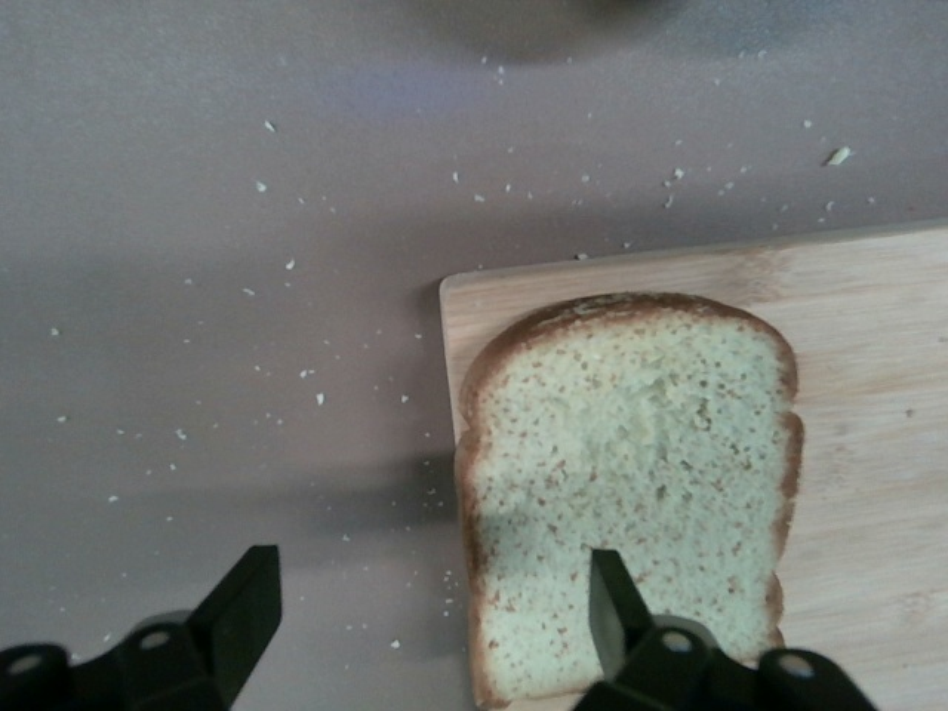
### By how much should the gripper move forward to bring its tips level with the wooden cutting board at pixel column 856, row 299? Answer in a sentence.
Along where the gripper points, the separation between its tips and the wooden cutting board at pixel column 856, row 299 is 2.6 cm.

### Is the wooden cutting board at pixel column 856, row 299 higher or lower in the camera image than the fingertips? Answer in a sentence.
The wooden cutting board at pixel column 856, row 299 is higher in the camera image.

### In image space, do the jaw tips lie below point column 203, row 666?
No.

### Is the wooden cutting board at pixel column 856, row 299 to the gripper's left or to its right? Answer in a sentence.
To bring the tool in line with the wooden cutting board at pixel column 856, row 299, nudge it right.

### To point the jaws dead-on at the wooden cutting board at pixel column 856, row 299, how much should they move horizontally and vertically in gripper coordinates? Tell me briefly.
Move 13.3 cm right and 7.6 cm up.

